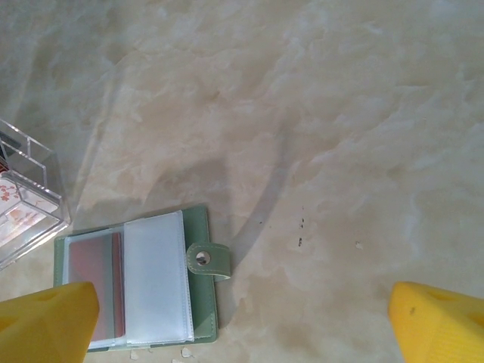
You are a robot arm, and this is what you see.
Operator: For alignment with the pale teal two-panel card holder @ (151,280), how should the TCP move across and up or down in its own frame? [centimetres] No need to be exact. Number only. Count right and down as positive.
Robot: -7, 10
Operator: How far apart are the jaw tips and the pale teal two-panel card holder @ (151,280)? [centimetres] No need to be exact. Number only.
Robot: 16
